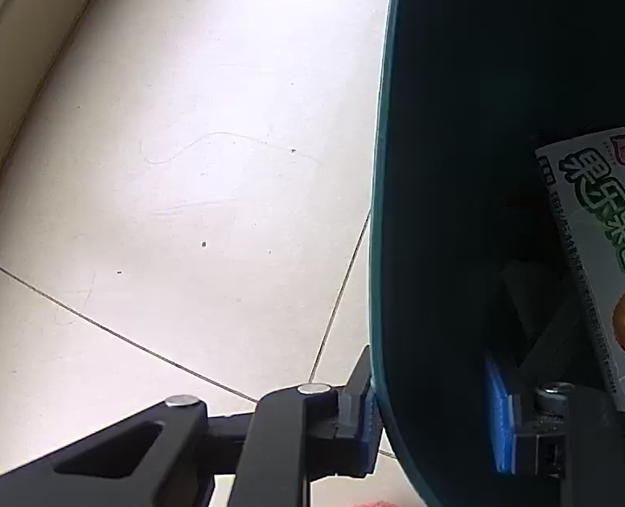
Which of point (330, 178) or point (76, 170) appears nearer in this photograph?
point (330, 178)

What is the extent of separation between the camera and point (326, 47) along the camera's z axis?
569 mm

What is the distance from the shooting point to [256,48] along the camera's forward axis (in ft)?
1.98

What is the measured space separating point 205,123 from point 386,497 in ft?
1.29

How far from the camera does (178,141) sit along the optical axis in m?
0.61

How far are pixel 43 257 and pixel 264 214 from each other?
0.29m

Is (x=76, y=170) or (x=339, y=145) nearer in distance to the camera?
(x=339, y=145)

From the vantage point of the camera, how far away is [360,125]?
53.2 cm

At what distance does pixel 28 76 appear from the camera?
748mm

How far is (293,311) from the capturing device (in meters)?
0.51

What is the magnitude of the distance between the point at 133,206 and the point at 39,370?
0.693ft

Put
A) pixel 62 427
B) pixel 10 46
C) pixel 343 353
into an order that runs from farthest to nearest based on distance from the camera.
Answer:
1. pixel 10 46
2. pixel 62 427
3. pixel 343 353

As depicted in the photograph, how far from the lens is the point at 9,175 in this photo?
725 mm

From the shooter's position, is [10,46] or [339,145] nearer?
[339,145]

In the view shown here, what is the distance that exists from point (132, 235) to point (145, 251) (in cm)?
2.7

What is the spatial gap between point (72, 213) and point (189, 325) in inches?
8.57

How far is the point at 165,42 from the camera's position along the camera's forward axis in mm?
663

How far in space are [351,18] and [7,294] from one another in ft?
1.65

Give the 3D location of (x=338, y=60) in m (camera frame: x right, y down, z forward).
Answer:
(0.021, -0.182, 0.559)

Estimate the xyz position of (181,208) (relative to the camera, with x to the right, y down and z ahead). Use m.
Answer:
(-0.128, -0.042, 0.584)

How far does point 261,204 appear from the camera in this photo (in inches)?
21.62

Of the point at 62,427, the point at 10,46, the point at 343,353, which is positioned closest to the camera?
the point at 343,353

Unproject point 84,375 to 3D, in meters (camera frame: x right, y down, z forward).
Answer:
(-0.236, 0.124, 0.586)
